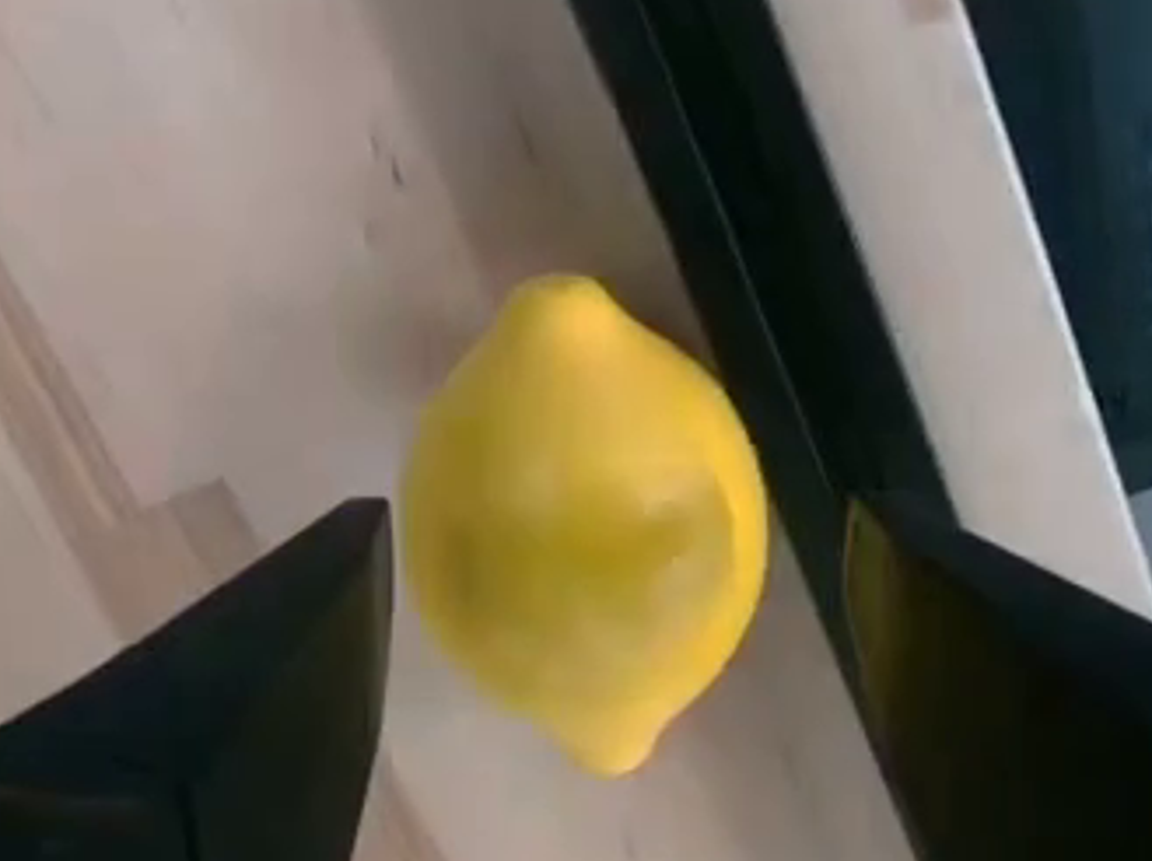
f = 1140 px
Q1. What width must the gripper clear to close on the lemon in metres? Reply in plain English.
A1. roughly 0.044 meters

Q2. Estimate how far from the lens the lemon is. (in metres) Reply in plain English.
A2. Close to 0.120 meters.

